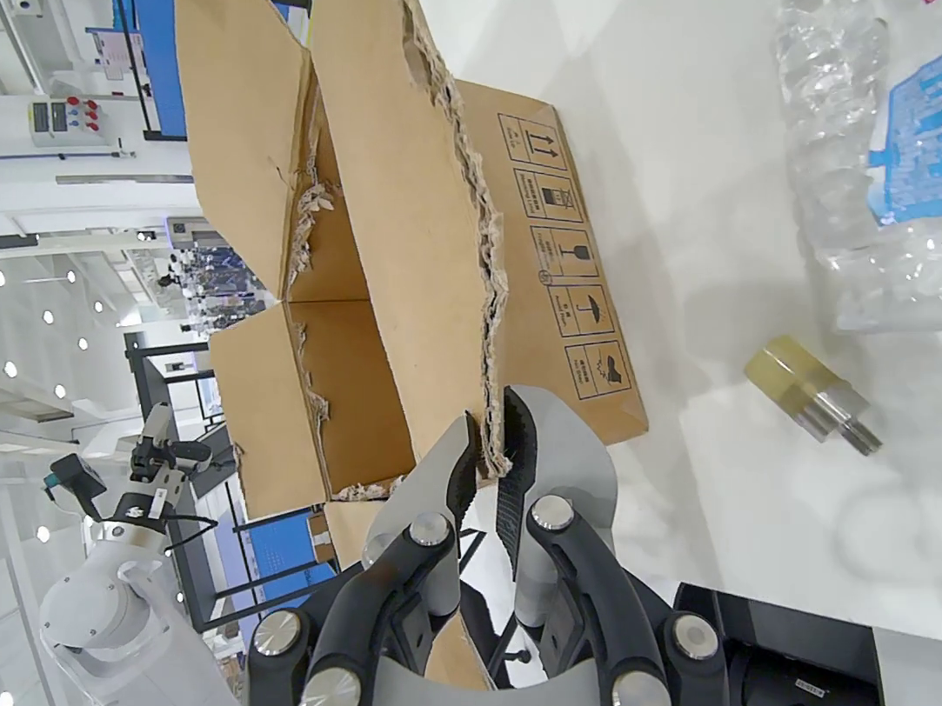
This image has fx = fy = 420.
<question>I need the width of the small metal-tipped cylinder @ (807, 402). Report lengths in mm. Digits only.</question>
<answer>26</answer>
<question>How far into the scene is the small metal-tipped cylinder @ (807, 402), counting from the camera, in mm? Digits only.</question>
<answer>174</answer>
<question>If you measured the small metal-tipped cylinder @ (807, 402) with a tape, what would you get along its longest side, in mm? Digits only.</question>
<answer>62</answer>
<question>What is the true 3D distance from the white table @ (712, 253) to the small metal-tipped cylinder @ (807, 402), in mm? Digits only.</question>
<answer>92</answer>
